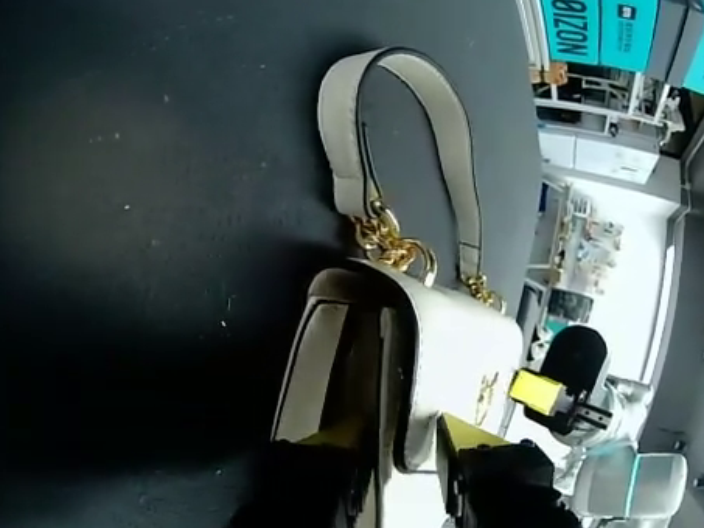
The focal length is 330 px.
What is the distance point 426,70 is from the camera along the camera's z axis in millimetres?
126

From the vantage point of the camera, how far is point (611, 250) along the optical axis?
3817mm

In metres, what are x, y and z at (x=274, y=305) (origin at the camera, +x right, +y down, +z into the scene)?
(-0.025, 0.012, 0.101)

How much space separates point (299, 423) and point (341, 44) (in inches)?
5.16

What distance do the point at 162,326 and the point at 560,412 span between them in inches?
12.59

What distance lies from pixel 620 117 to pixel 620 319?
2.94 m

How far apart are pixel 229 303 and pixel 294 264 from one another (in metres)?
0.03

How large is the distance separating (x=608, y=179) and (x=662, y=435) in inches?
148.30

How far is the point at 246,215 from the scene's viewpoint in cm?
8.7

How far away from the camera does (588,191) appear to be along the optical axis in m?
3.88

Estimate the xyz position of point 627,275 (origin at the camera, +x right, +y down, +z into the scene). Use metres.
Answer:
(4.050, 0.049, 3.646)

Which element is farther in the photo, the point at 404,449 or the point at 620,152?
the point at 620,152

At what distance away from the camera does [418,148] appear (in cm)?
15.8

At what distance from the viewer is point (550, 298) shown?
3921 millimetres

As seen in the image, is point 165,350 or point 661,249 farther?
point 661,249

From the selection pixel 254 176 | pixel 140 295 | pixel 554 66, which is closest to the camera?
pixel 140 295

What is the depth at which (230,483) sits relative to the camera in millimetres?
90

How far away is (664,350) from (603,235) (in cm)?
199.4

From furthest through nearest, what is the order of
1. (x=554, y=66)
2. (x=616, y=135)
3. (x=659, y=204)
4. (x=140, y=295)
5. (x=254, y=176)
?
(x=659, y=204)
(x=616, y=135)
(x=554, y=66)
(x=254, y=176)
(x=140, y=295)

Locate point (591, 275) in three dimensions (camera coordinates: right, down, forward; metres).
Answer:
(3.495, 0.082, 3.926)

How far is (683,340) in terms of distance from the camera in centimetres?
268.6

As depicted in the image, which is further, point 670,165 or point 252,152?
point 670,165

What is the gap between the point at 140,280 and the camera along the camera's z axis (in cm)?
6.5
